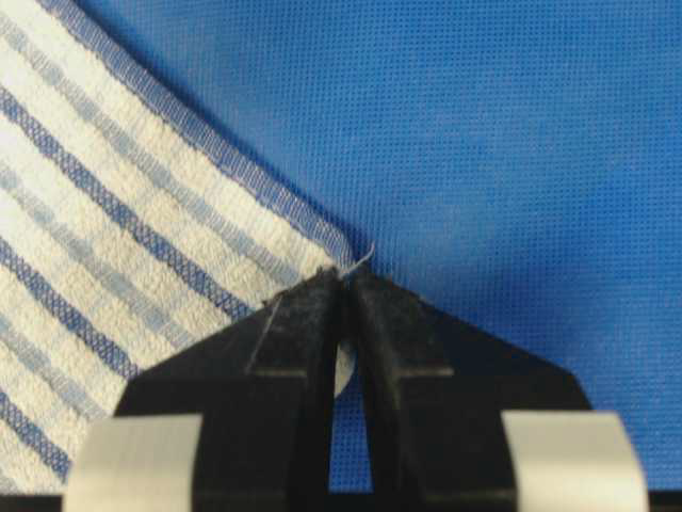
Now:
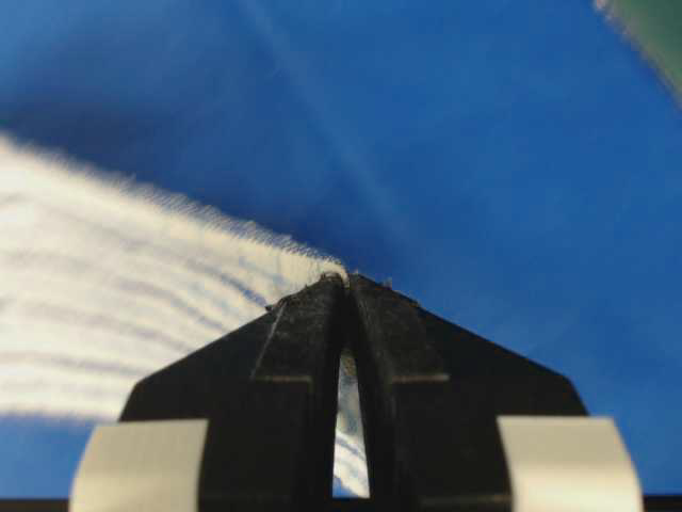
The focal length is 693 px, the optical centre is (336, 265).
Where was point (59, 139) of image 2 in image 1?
out of view
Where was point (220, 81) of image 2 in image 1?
out of view
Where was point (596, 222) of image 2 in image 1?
out of view
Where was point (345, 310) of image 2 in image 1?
on the gripper
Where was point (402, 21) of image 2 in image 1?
out of view
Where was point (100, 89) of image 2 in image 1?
out of view
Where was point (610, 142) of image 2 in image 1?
out of view
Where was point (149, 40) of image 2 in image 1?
out of view
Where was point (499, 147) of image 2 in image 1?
out of view
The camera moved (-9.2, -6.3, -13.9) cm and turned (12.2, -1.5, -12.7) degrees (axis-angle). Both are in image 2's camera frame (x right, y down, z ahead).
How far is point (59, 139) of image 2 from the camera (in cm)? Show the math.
Same point in image 1: out of view, so can't triangulate
Estimated depth ≈ 34.7 cm
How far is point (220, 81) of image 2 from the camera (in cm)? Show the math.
Same point in image 1: out of view, so can't triangulate
Estimated depth ≈ 35.6 cm
